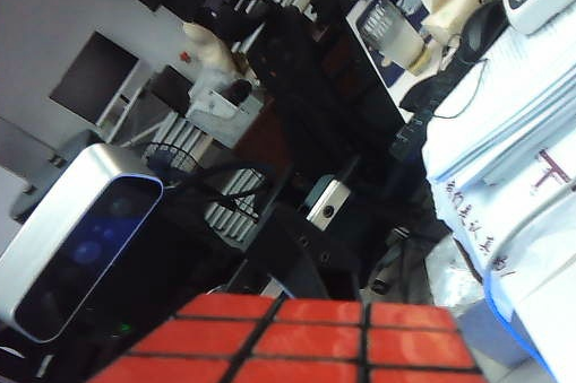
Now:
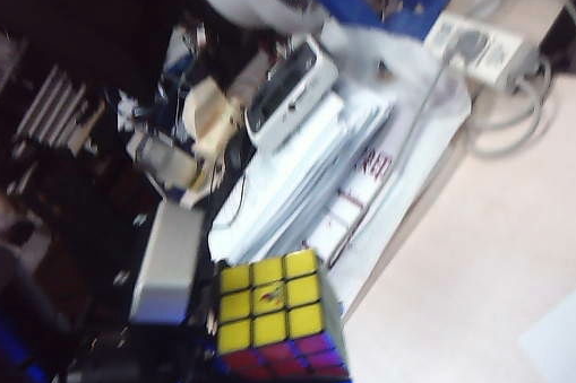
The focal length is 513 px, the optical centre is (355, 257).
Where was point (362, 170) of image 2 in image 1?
out of view
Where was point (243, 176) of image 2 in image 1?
[484, 60]
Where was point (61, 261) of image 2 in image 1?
[268, 125]
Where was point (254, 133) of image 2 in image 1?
[512, 8]
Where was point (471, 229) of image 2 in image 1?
out of view
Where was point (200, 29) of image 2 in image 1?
out of view
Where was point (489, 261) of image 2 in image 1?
out of view
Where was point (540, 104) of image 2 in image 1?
out of view
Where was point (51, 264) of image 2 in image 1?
[259, 126]
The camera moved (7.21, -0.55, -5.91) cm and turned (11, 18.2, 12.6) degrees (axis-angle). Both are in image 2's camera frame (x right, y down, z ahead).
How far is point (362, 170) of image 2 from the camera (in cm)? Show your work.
In image 1: out of view, so can't triangulate
Estimated depth ≈ 68.3 cm
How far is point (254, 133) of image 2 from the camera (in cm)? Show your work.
In image 1: (512, 8)
Lens distortion: small
With the camera's turn undone = (512, 8) rotated by (-11, -18.2, -12.6) degrees = (299, 118)
Disparity in x = 299 − 254 = 45 px
Pixels from centre = 299 − 355 = -56 px
Depth = (focal length × move right − pixels from centre × move ahead) ÷ disparity = (513 × 7.21 − (-56) × (-5.91)) ÷ 45 = (3698.73 − 330.96) ÷ 45 = 3367.77 ÷ 45 = 74.8 cm
